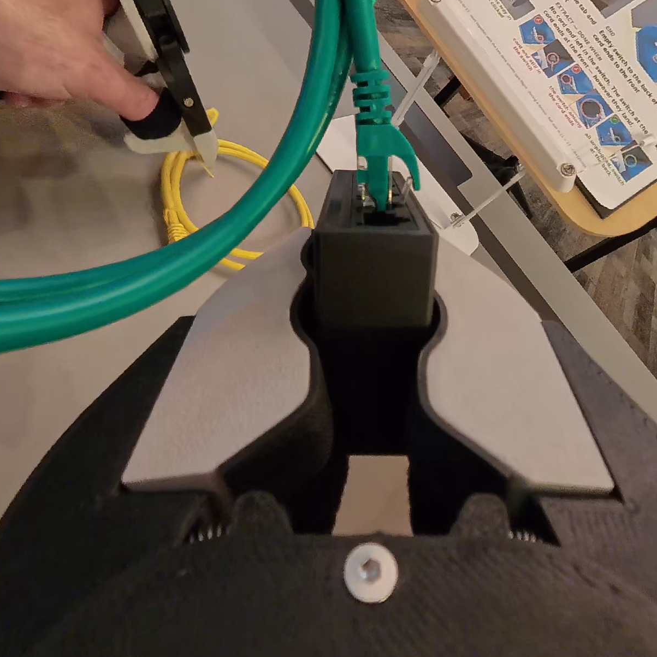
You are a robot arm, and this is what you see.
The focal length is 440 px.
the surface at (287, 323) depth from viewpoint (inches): 3.6
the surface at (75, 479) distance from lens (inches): 2.7
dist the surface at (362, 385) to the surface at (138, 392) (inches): 1.7
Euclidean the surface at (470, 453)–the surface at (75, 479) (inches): 2.2
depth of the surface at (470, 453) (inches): 2.7
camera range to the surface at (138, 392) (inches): 3.1
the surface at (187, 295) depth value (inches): 12.4
